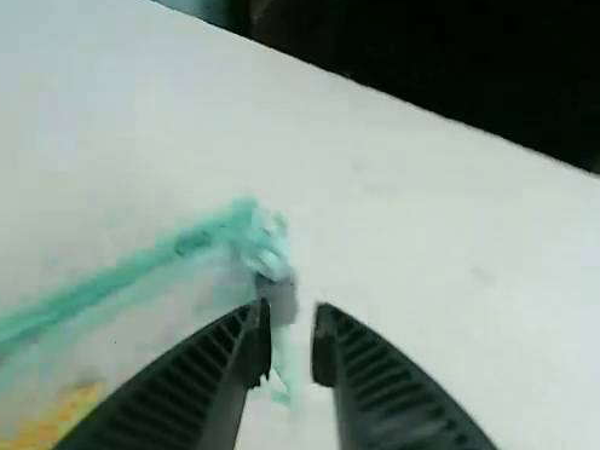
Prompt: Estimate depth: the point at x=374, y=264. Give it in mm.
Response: The depth is 441 millimeters.

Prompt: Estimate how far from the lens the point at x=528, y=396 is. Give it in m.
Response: Its depth is about 0.392 meters.

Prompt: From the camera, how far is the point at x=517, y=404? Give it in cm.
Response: It's 38.8 centimeters away.

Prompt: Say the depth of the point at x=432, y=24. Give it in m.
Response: It's about 0.670 meters away.

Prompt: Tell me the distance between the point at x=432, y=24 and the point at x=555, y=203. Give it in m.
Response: Roughly 0.298 meters.

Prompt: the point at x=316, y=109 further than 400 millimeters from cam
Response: Yes.

